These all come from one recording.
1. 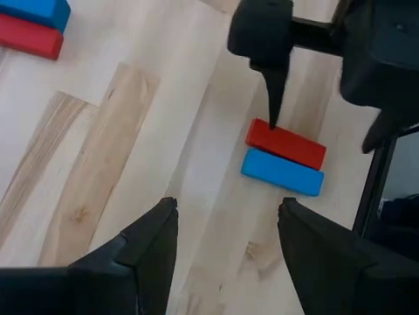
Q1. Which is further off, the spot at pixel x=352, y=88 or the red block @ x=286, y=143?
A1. red block @ x=286, y=143

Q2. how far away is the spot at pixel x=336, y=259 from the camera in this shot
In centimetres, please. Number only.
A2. 6.7

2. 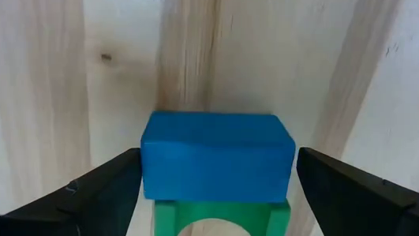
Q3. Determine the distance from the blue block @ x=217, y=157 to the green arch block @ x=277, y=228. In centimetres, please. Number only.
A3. 4.7

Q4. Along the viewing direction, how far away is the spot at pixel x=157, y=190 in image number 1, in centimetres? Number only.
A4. 26.2

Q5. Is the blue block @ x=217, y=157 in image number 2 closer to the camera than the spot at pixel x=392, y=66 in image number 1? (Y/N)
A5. Y

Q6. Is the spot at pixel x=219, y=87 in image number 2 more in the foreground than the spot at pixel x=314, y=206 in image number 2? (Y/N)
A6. N

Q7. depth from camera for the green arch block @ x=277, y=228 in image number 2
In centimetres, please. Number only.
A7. 11.6

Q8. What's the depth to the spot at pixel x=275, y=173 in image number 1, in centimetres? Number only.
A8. 26.4

